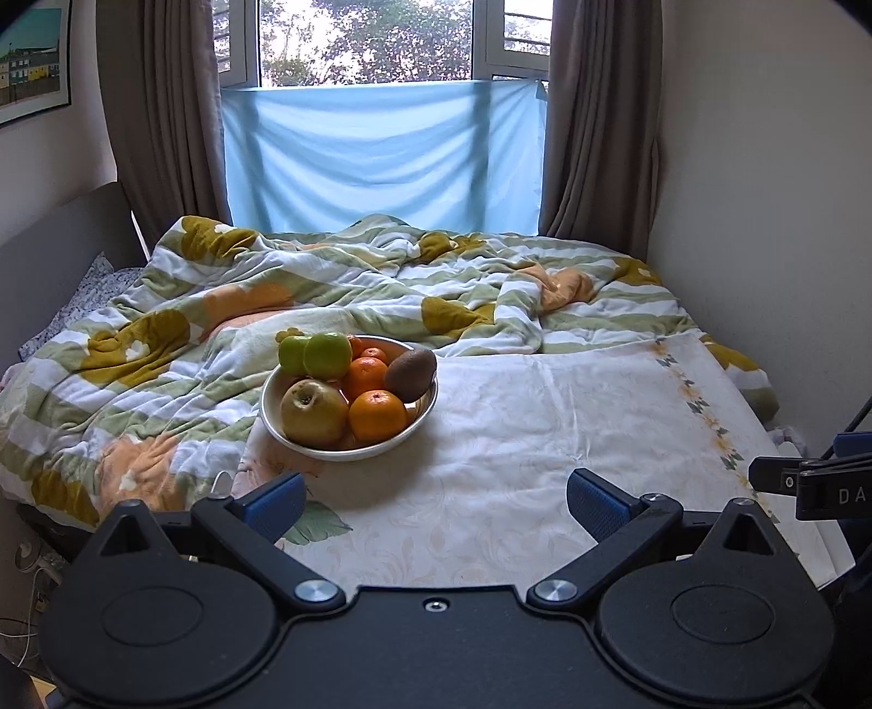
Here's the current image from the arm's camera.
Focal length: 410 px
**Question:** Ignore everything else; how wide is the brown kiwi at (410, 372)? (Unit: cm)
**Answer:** Close to 4.3 centimetres.

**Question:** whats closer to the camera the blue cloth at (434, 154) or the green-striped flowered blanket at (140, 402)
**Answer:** The green-striped flowered blanket is closer to the camera.

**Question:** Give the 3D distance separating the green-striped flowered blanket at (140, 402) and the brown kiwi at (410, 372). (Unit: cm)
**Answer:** I get 66.2 centimetres.

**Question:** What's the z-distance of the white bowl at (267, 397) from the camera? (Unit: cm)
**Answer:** Estimated at 41.5 centimetres.

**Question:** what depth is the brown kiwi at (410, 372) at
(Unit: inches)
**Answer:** Depth: 15.9 inches.

